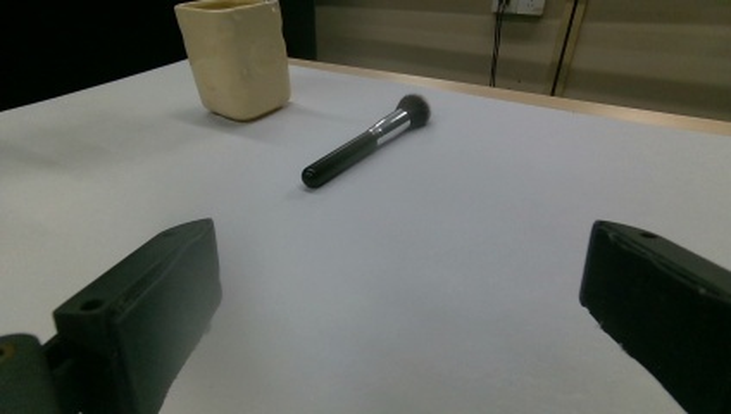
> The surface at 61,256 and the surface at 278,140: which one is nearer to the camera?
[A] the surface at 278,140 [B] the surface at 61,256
[B] the surface at 61,256
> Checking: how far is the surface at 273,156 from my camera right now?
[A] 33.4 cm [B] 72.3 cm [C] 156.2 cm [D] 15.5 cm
[A] 33.4 cm
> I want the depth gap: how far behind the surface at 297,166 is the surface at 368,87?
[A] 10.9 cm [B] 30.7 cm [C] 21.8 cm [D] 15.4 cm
[D] 15.4 cm
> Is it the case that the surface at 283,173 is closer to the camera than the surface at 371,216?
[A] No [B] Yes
[A] No
